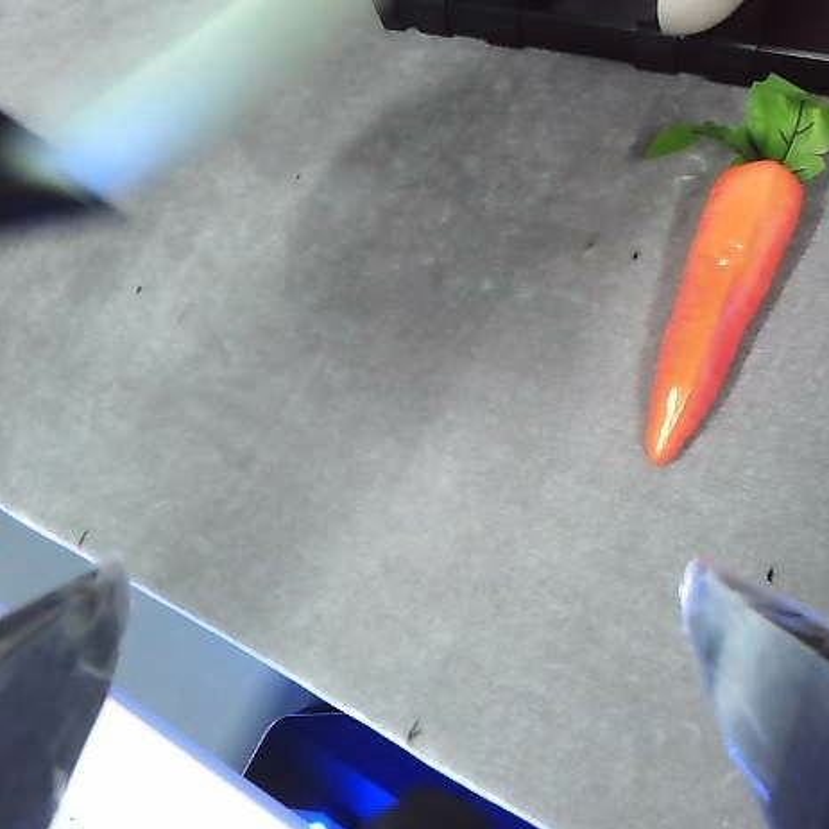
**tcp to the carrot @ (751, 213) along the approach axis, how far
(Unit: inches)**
Around 9.5in.

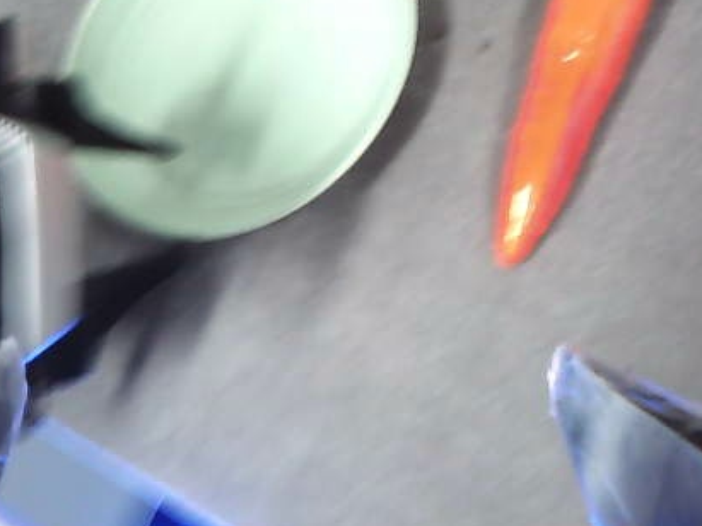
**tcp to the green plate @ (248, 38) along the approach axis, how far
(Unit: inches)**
Around 12.5in.

